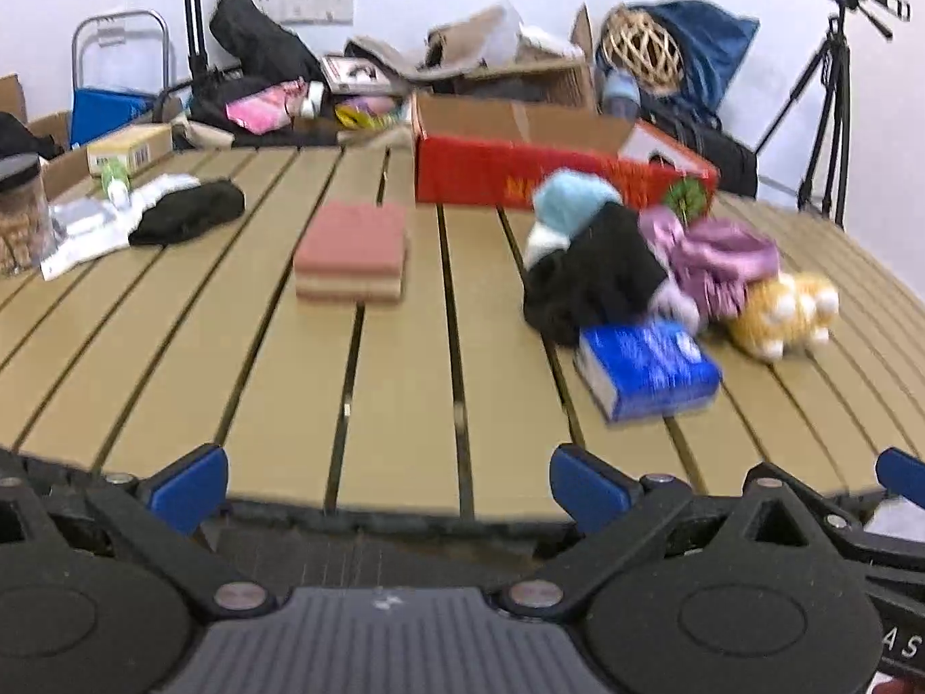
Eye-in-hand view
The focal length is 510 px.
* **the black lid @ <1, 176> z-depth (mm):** 322
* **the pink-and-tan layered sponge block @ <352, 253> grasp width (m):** 0.07
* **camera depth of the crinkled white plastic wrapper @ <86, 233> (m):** 0.42
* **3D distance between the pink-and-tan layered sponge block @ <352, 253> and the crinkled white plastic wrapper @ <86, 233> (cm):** 29
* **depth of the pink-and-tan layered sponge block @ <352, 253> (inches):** 13
